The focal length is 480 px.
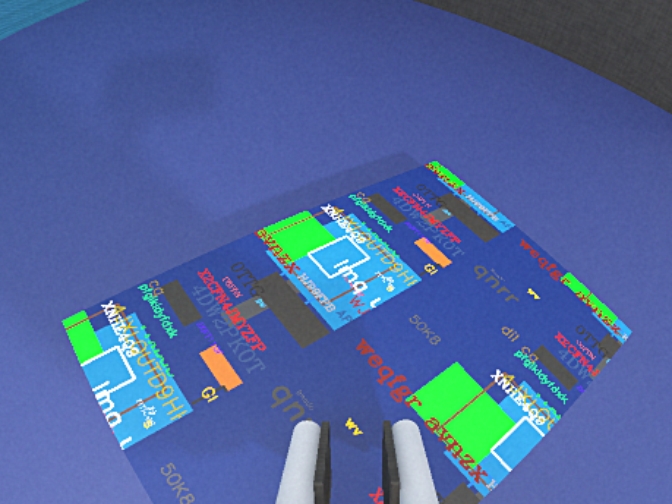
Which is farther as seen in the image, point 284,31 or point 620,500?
point 284,31

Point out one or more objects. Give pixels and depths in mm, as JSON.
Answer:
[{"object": "book", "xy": [349, 355], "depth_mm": 176}]

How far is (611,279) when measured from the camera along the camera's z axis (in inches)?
10.53

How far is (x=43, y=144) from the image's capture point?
0.285 metres

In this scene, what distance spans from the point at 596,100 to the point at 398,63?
238 millimetres

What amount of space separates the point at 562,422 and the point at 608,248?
0.147m

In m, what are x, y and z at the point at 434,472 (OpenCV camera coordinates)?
(0.033, 0.074, 0.148)

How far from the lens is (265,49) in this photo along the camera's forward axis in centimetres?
41.7

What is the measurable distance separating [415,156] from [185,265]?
7.32 inches

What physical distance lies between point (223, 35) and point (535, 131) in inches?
11.92

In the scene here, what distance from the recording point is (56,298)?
20.4cm

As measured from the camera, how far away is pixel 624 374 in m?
0.217

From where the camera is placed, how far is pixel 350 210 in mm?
233

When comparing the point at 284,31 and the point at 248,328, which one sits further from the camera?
the point at 284,31

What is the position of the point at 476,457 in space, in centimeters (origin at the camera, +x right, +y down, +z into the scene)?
(4.9, 7.1, 15.3)

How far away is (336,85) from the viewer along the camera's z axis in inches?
14.94

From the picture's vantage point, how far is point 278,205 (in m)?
0.267
